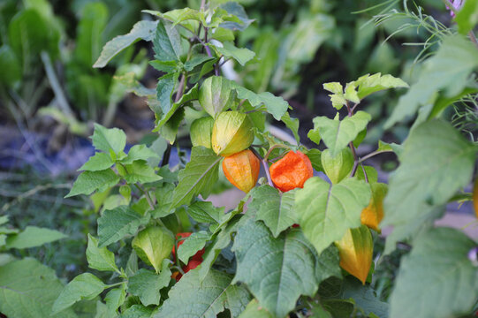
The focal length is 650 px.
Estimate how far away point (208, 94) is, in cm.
62.5
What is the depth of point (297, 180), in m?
0.579
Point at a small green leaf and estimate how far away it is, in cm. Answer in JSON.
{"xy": [330, 208], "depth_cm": 50.9}
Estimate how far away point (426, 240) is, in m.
0.458
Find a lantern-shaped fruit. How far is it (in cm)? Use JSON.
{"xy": [231, 132], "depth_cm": 59.6}
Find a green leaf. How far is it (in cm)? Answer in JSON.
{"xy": [428, 172], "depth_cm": 45.4}
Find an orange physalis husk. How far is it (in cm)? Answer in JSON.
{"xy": [356, 252], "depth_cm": 53.6}
